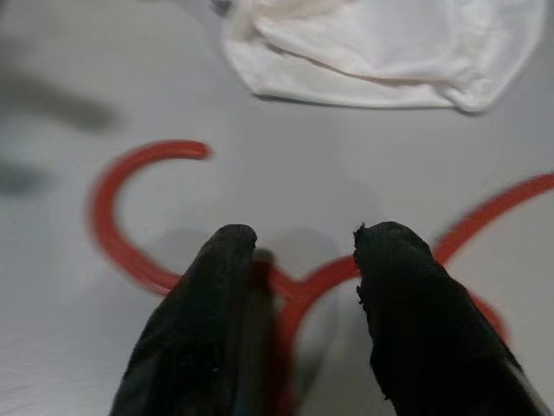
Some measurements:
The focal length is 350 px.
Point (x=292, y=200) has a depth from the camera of 13 cm.
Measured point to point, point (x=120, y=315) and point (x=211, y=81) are 11 cm apart.
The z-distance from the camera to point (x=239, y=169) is 14 cm.
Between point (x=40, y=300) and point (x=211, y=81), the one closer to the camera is point (x=40, y=300).
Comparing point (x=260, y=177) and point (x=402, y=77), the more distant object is point (x=402, y=77).
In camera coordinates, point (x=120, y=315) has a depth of 10 cm.
